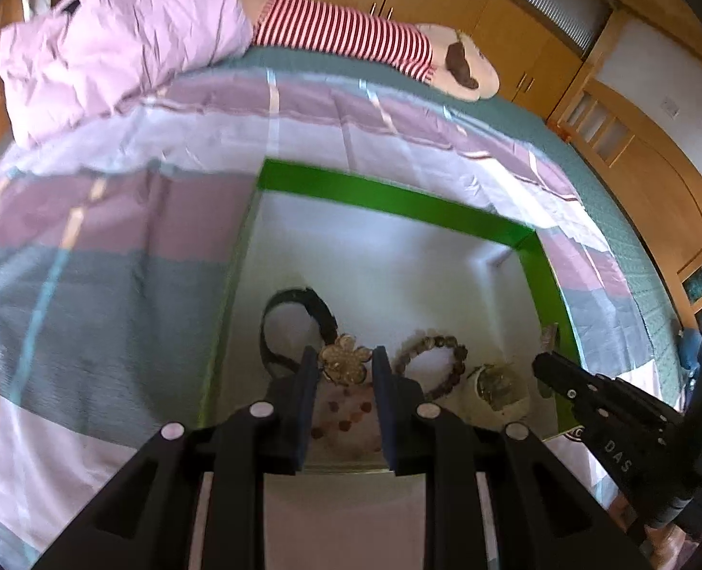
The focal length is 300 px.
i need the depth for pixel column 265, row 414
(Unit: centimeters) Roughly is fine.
7 centimeters.
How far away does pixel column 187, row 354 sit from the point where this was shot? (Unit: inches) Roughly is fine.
7 inches.
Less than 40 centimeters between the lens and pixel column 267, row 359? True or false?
True.
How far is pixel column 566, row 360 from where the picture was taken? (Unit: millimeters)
149 millimeters.
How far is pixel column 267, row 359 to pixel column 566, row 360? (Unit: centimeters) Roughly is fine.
19 centimeters.
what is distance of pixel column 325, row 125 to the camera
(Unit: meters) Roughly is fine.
0.38 meters.
